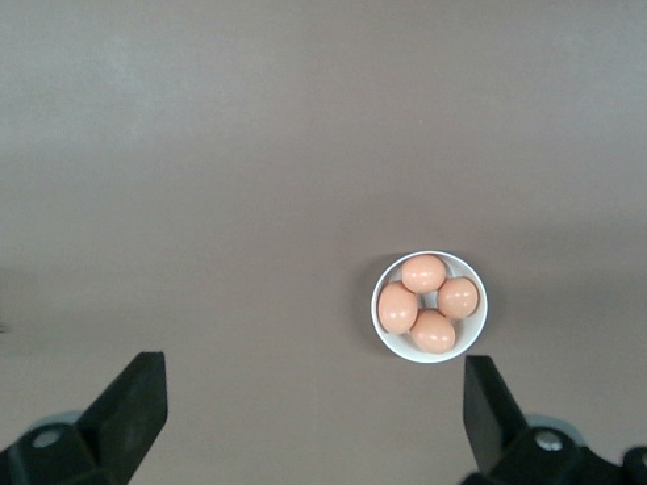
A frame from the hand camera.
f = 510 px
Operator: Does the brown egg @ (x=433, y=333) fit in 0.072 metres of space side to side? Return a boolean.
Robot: True
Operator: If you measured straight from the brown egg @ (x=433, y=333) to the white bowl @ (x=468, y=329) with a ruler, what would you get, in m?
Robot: 0.045 metres.
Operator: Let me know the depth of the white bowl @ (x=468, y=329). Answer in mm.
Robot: 537 millimetres.
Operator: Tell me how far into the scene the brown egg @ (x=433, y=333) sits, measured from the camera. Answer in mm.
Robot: 518 millimetres.
